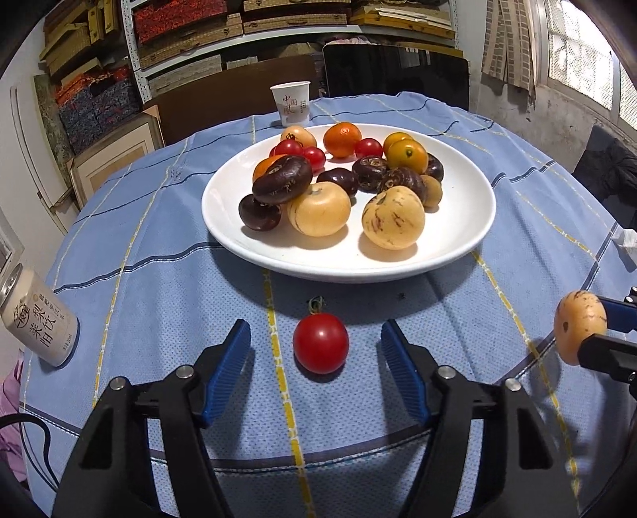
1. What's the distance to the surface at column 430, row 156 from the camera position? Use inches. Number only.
8.4
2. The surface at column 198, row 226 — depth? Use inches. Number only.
8.5
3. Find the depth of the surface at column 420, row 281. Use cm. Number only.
15.3
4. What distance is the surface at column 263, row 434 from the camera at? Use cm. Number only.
10.0
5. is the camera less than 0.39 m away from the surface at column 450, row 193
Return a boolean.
True
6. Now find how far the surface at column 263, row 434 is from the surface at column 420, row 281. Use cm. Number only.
13.3
